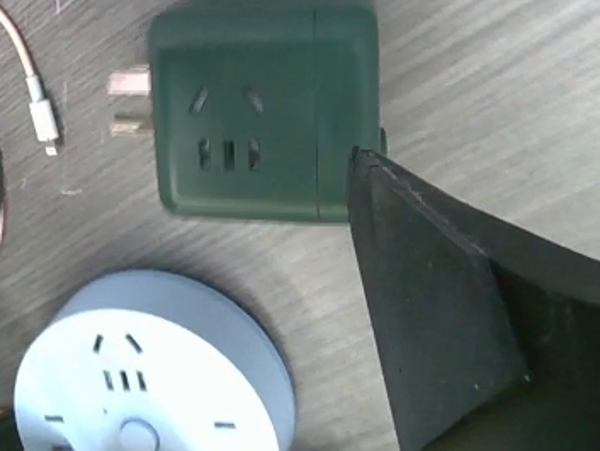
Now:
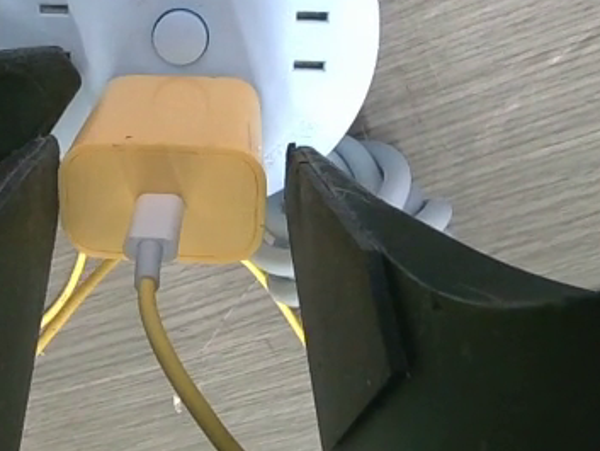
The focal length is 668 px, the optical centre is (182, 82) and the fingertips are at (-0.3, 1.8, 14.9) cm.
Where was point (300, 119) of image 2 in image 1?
out of view
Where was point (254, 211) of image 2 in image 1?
out of view
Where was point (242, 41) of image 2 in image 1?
[181, 441]
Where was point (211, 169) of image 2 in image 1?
out of view
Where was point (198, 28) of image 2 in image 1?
[149, 432]
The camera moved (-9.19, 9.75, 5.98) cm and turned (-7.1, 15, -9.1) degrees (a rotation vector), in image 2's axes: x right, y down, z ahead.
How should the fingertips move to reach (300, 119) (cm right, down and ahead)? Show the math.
In image 1: out of view, so can't triangulate
Estimated depth ≈ 17.2 cm
Right of the camera = (x - centre x) * depth / focal length = (300 - 182) * 17.2 / 668 = 3.0 cm
Down from the camera = (y - centre y) * depth / focal length = (119 - 82) * 17.2 / 668 = 1.0 cm
Offset = (right, down, depth) - fingertips = (3.0, 1.0, 17.2) - (-0.3, 1.8, 14.9) = (3.3, -0.8, 2.3) cm
Is that point where the fingertips would close? no
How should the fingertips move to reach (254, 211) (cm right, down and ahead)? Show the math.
In image 1: out of view, so can't triangulate
Estimated depth ≈ 13.3 cm
Right of the camera = (x - centre x) * depth / focal length = (254 - 182) * 13.3 / 668 = 1.4 cm
Down from the camera = (y - centre y) * depth / focal length = (211 - 82) * 13.3 / 668 = 2.6 cm
Offset = (right, down, depth) - fingertips = (1.4, 2.6, 13.3) - (-0.3, 1.8, 14.9) = (1.7, 0.8, -1.6) cm
Is that point where the fingertips would close? yes
